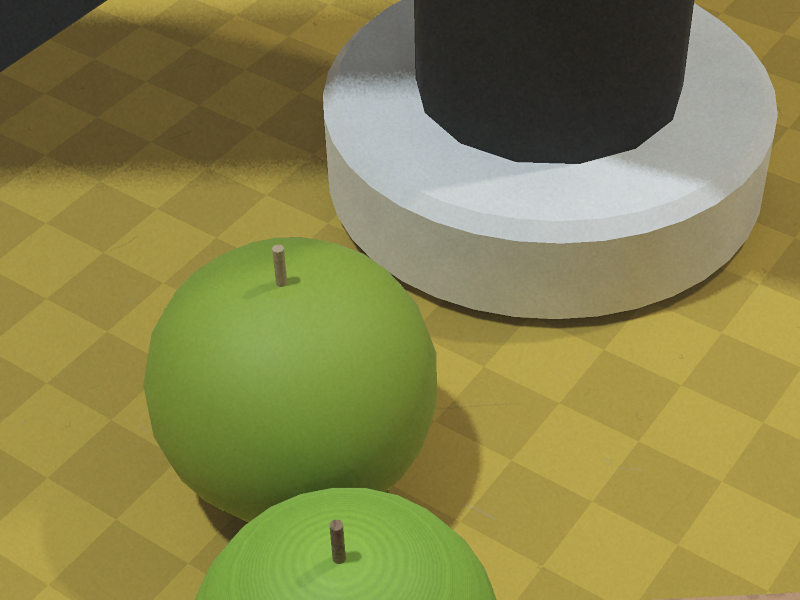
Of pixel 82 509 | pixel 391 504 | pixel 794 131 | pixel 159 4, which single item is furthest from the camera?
pixel 159 4

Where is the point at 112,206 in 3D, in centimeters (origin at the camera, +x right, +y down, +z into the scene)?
(-8.5, -2.8, 44.6)

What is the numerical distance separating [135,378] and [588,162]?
0.132m

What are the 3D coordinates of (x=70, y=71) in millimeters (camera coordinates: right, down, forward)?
(-108, -75, 495)

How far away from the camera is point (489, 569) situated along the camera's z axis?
13.75 inches

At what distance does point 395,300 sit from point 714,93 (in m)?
0.134

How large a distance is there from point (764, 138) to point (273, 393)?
0.167m

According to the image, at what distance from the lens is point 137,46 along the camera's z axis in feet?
1.656

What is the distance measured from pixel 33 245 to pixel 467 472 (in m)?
0.149

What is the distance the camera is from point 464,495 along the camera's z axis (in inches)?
14.37

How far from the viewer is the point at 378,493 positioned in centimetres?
30.3

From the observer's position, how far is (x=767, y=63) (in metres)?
0.490

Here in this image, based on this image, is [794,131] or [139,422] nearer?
[139,422]

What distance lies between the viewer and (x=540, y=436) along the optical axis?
0.378 metres

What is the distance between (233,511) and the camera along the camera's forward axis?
0.337m

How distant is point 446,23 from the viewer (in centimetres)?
38.7

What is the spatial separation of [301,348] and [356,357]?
0.012 meters

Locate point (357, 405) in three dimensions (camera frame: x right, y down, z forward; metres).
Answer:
(-0.009, 0.022, 0.322)

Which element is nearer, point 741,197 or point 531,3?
point 531,3

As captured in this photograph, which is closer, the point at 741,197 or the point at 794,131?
the point at 741,197

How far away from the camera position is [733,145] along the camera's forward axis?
1.324ft

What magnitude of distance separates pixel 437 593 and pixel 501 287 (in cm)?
13.1

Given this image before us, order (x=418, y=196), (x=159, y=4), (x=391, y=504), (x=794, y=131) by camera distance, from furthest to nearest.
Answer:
(x=159, y=4), (x=794, y=131), (x=418, y=196), (x=391, y=504)
